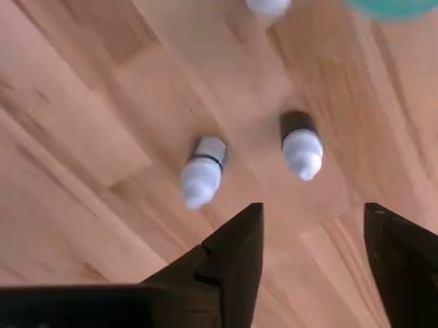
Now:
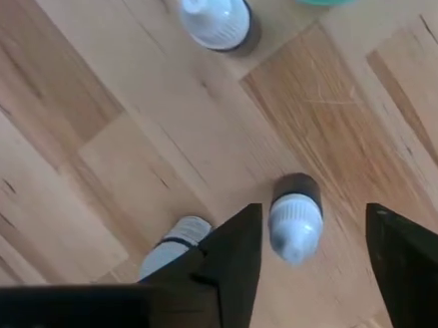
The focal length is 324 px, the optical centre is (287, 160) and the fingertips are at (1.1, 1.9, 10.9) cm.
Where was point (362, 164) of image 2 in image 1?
[351, 108]
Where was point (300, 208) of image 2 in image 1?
[311, 143]
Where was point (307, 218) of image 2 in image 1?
[315, 150]
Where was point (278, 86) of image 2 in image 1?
[297, 38]
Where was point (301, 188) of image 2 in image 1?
[307, 124]
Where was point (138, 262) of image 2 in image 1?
[165, 171]
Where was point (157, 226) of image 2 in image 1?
[181, 143]
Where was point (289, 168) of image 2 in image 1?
[295, 106]
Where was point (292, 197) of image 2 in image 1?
[302, 132]
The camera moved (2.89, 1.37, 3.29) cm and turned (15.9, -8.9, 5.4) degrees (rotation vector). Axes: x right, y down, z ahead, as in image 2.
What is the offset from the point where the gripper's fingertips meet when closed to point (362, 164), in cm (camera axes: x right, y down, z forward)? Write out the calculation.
In image 1: (351, 108)
Lens distortion: small
With the camera's turn undone = (351, 108) rotated by (-15.9, 8.9, -5.4) degrees = (404, 190)
Disparity in x = 404 - 362 = 42 px
Pixels from centre = 404 - 287 = 117 px
Depth = (focal length * move right - pixels from centre * move ahead) / disparity = (324 * 2.89 - 117 * 3.29) / 42 = (936.36 - 384.93) / 42 = 551.43 / 42 = 13.1 cm
Right of the camera = (x - centre x) * depth / focal length = (362 - 287) * 13.1 / 324 = 3.0 cm
Down from the camera = (y - centre y) * depth / focal length = (164 - 160) * 13.1 / 324 = 0.2 cm
From the fingertips = (right, down, depth) - fingertips = (3.0, 0.2, 13.1) - (1.1, 1.9, 10.9) = (1.9, -1.7, 2.2) cm
Is that point where the fingertips would close? no
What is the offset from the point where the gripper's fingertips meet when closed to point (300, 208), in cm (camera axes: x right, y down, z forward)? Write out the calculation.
In image 1: (311, 143)
Lens distortion: small
With the camera's turn undone = (311, 143) rotated by (-15.9, 8.9, -5.4) degrees = (367, 230)
Disparity in x = 367 - 300 = 67 px
Pixels from centre = 367 - 287 = 80 px
Depth = (focal length * move right - pixels from centre * move ahead) / disparity = (324 * 2.89 - 80 * 3.29) / 67 = (936.36 - 263.2) / 67 = 673.16 / 67 = 10.0 cm
Right of the camera = (x - centre x) * depth / focal length = (300 - 287) * 10.0 / 324 = 0.4 cm
Down from the camera = (y - centre y) * depth / focal length = (208 - 160) * 10.0 / 324 = 1.5 cm
From the fingertips = (right, down, depth) - fingertips = (0.4, 1.5, 10.0) - (1.1, 1.9, 10.9) = (-0.7, -0.4, -0.9) cm
Is that point where the fingertips would close? yes
